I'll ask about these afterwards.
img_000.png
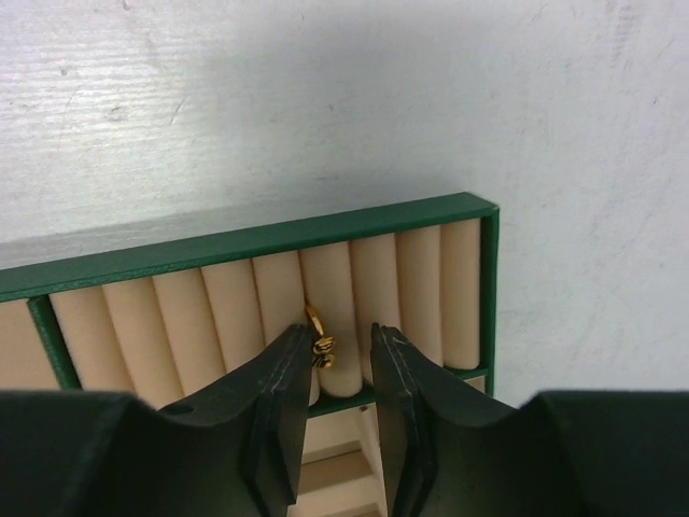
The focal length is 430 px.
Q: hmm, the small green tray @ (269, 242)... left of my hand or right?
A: left
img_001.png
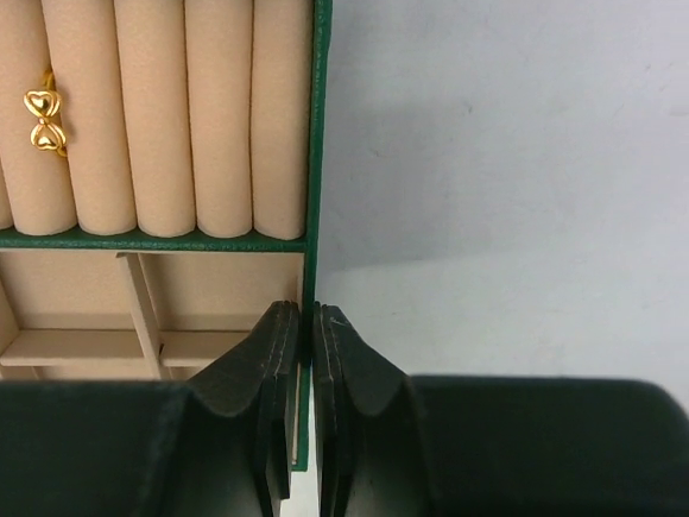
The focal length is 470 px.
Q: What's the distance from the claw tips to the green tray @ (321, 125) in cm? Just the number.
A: 5.5
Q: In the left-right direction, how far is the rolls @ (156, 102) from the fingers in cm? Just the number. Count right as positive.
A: -3.5
